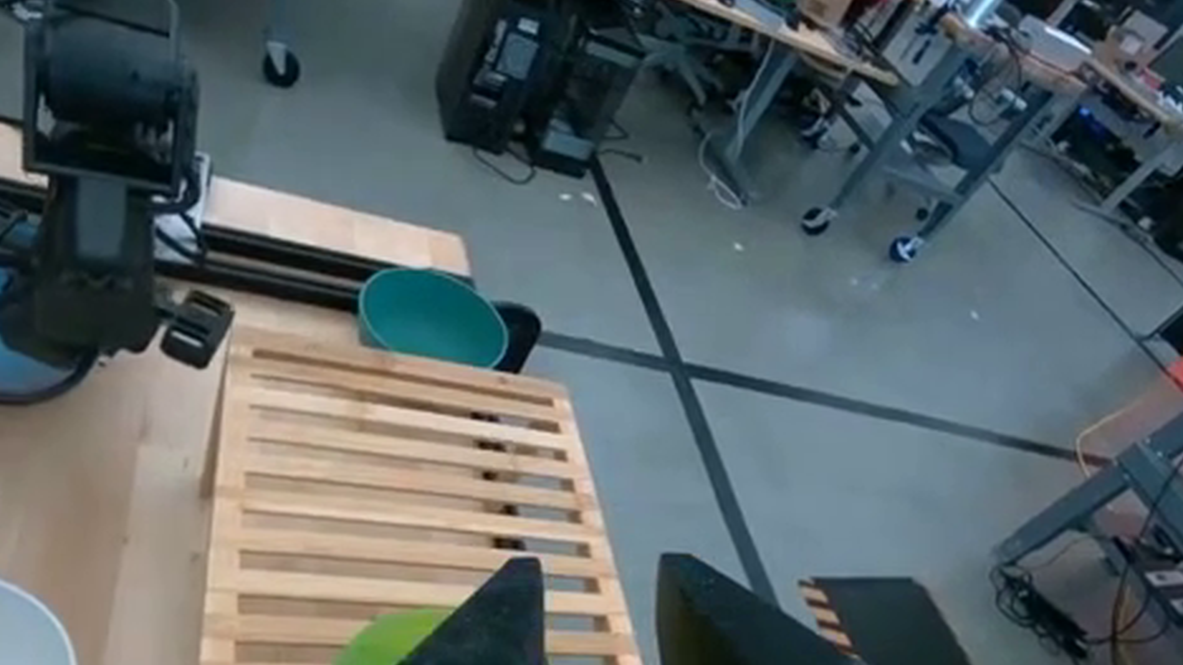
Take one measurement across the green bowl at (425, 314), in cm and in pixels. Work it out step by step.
Actual span ~ 14.8 cm
Edge pixels: (358, 301), (503, 327)
Span in the image = sqrt((503 - 358)**2 + (327 - 301)**2) = 147 px
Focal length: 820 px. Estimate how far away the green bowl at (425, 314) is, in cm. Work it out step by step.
Depth = focal length * actual span / span in the image = 820 * 14.8 / 147 = 82.6 cm
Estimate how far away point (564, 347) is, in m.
2.43
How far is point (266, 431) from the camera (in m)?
0.50
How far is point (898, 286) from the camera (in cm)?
370.6
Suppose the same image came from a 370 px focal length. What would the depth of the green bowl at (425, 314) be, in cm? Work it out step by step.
Depth = focal length * actual span / span in the image = 370 * 14.8 / 147 = 37.3 cm
